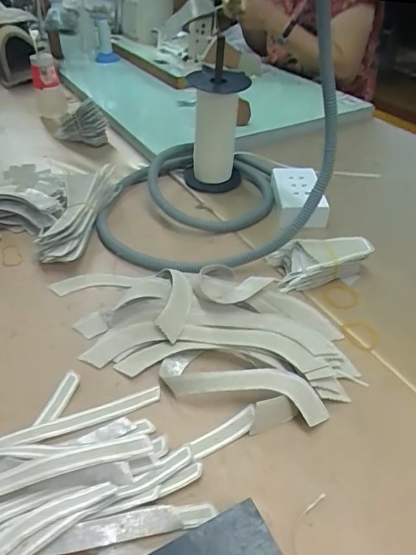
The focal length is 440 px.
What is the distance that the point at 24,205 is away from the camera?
2.090ft

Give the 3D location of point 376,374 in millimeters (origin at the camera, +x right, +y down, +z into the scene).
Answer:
(174, 100, 450)

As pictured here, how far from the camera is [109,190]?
681 millimetres

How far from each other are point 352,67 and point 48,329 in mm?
948

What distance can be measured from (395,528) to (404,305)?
0.864 ft

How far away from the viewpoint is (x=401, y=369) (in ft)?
1.498

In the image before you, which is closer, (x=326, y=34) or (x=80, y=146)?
(x=326, y=34)

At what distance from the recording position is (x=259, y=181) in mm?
733

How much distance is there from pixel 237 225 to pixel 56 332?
29.5cm

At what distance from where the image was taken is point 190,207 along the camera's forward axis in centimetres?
67.7

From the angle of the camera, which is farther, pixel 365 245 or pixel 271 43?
pixel 271 43

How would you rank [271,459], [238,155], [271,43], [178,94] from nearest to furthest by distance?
1. [271,459]
2. [238,155]
3. [178,94]
4. [271,43]

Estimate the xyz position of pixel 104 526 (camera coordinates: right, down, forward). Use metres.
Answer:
(-0.078, 0.186, 0.328)

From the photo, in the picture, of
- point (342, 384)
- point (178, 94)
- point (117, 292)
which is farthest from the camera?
point (178, 94)

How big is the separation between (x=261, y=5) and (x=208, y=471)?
1.030m

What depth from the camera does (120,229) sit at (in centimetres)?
66.0

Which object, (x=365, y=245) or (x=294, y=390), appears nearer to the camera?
(x=294, y=390)

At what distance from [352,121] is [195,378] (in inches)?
27.92

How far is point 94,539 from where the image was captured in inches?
12.74

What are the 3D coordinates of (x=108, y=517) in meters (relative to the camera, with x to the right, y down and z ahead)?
(-0.075, 0.182, 0.332)

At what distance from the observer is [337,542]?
0.333m

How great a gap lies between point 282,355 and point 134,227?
0.323 meters

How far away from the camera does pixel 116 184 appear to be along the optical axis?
0.699 m
